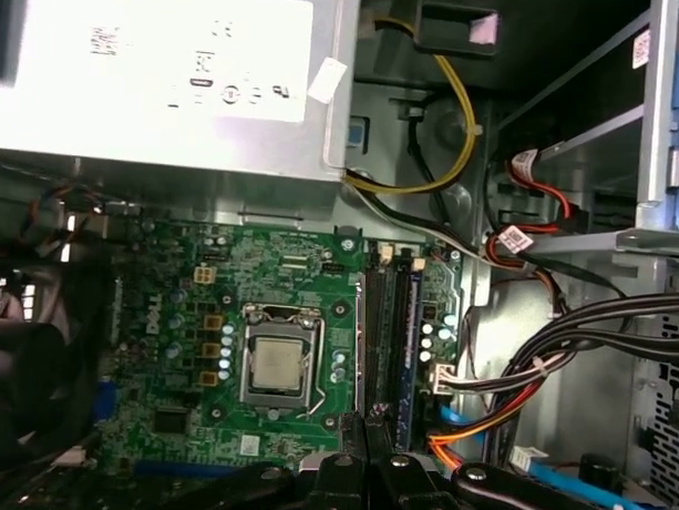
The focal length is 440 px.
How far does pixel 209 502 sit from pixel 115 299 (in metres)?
0.231

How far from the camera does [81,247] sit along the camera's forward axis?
247 mm

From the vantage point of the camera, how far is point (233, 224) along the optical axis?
0.292 metres

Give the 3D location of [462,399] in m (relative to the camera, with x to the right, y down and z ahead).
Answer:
(0.084, 0.099, 0.300)

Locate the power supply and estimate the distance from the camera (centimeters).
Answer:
(160,63), 15.0 centimeters

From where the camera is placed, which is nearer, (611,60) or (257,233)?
(611,60)

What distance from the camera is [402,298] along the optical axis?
287mm

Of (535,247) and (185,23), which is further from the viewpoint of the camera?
(535,247)

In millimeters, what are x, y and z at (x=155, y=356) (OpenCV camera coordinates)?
(-122, 67, 287)

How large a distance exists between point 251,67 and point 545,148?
167 millimetres

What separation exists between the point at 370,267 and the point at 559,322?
0.117 m

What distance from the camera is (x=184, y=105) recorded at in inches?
5.92

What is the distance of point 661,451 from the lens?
303mm

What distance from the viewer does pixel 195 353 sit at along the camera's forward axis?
0.289 metres

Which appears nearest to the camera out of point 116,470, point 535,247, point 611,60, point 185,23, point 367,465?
point 367,465

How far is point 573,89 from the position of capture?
8.51 inches

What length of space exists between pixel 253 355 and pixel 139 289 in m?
0.087

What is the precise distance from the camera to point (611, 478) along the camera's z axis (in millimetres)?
278
